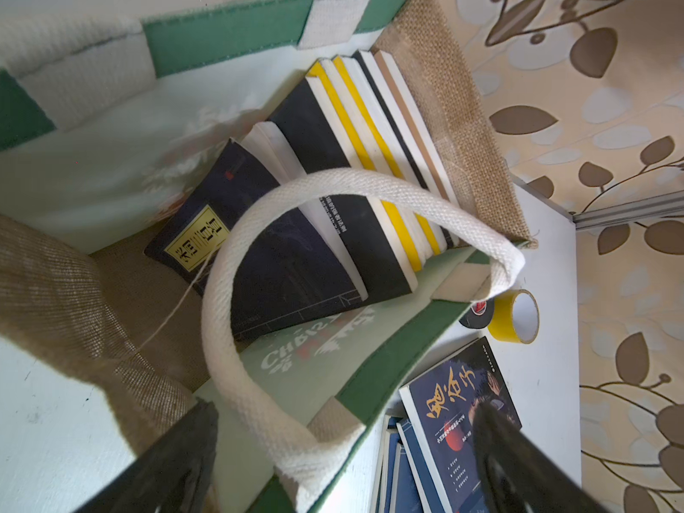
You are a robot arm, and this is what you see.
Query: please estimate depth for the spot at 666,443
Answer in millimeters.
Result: Approximately 562 mm.
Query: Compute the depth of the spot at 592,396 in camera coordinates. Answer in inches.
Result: Approximately 26.5 in.
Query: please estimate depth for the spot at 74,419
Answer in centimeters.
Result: Approximately 25.1 cm.
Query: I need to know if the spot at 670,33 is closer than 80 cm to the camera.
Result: Yep.
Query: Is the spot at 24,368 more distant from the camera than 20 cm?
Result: Yep.
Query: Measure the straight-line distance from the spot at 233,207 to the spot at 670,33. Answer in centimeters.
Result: Approximately 57.2 cm.
